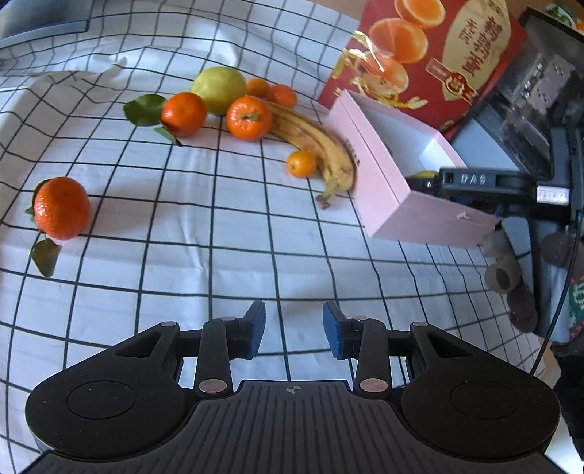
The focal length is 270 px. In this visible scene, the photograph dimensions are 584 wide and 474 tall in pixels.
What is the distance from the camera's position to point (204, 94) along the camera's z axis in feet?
0.84

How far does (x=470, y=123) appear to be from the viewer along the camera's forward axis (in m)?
0.41

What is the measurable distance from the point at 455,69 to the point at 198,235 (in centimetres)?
43.0

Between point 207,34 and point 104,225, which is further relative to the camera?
point 207,34

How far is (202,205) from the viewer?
210 mm

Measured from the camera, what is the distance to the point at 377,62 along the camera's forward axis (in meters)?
0.33

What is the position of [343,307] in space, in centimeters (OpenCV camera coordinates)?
(3.9, 5.1, 20.2)

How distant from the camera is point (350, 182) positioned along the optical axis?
0.896 feet

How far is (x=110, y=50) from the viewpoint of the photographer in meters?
0.25

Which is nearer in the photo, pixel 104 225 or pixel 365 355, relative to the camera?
pixel 365 355

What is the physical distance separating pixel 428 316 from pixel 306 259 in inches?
5.15

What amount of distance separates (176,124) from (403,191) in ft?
0.71

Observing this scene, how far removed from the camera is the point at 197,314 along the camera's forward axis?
0.523 ft

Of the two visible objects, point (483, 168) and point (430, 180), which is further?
point (430, 180)

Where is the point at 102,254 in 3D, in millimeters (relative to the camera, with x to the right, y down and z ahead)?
(-130, 9, 154)

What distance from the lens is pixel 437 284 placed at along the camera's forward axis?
25.9 centimetres

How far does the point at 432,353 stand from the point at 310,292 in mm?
135

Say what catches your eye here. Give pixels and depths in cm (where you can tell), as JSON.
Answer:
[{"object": "yellow-green fruit", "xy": [219, 89], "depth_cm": 25.4}, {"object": "lone mandarin", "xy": [62, 208], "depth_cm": 12.7}, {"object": "box wall", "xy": [376, 171], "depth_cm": 24.9}, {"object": "dark appliance", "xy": [529, 91]}]
